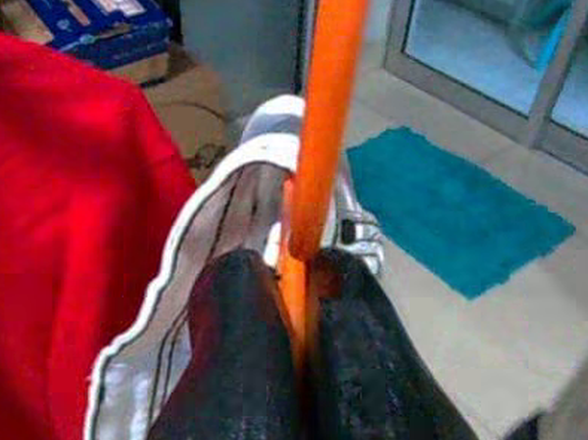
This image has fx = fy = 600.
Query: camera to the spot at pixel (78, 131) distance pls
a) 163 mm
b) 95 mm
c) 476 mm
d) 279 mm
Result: d)
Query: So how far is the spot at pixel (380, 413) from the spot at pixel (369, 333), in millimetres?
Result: 11 mm
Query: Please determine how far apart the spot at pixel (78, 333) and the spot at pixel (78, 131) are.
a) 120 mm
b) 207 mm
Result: a)
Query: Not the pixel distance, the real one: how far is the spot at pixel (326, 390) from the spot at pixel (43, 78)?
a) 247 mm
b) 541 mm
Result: a)
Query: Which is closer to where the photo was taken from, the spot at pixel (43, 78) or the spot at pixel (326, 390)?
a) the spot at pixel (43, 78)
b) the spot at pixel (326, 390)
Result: b)
